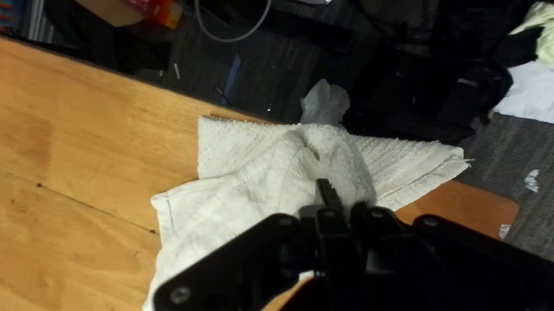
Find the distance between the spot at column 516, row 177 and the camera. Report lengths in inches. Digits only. 46.1
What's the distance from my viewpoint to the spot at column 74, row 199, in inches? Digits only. 13.8
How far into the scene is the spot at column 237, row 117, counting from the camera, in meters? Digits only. 0.293
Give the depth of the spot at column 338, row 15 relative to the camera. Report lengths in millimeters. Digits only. 1164
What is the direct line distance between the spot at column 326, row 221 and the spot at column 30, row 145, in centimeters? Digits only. 37.0
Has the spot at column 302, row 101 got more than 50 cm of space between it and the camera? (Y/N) Y
